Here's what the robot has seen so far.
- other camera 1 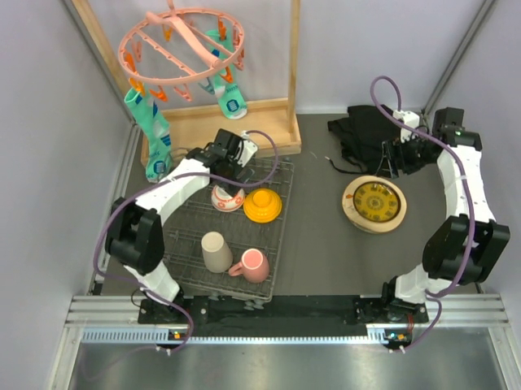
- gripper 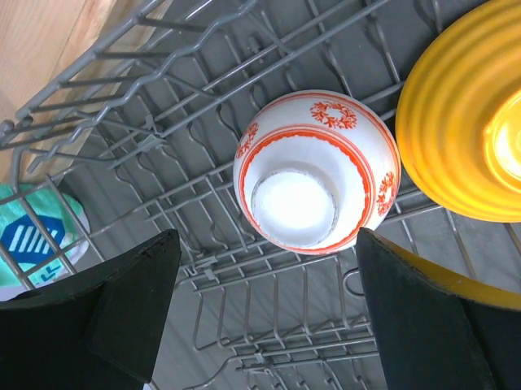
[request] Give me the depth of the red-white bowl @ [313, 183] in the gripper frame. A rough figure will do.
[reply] 6 inches
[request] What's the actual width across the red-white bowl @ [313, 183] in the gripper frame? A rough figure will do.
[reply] 4 inches
